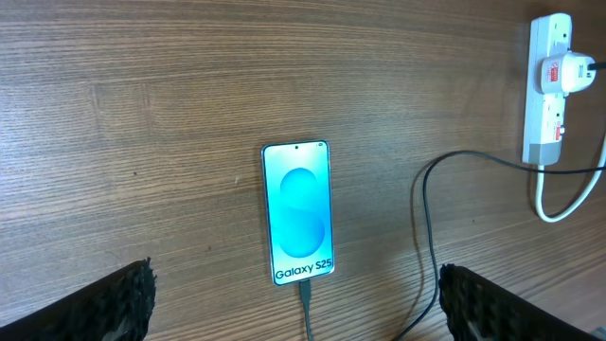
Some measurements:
If I put my fingers on the right side of the phone, from the camera's view, are they between the phone and the white power strip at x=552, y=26? -> Yes
If I put my fingers on the right side of the phone, from the camera's view, are they between the phone and the white power strip? -> Yes
